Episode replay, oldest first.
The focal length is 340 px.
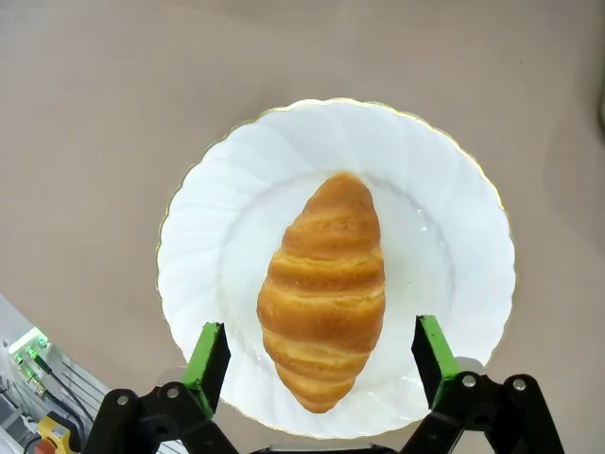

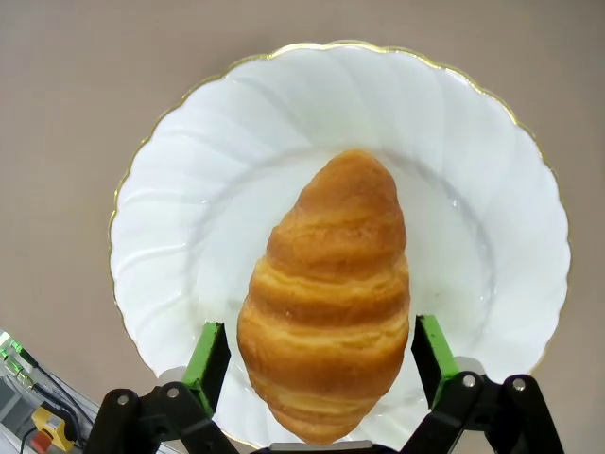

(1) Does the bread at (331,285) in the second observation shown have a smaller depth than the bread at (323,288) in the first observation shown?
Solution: Yes.
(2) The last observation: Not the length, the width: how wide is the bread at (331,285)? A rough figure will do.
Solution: Approximately 0.06 meters.
